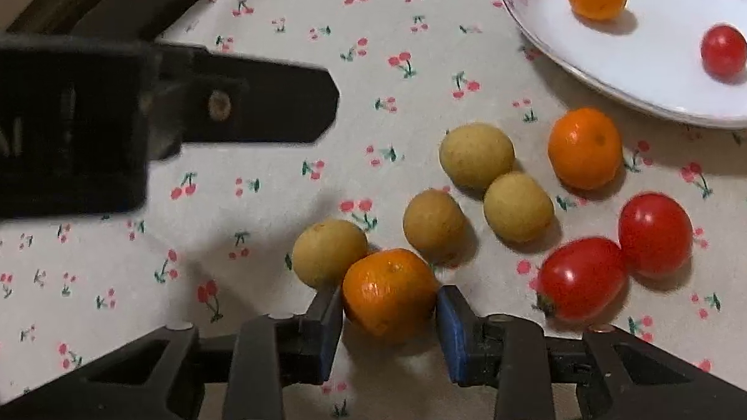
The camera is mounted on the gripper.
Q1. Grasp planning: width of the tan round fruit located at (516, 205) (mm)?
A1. 25 millimetres

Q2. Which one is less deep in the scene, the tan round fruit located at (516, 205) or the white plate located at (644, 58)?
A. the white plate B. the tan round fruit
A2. B.

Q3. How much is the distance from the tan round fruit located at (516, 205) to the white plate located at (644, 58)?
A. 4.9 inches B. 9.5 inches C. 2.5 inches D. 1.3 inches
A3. A.

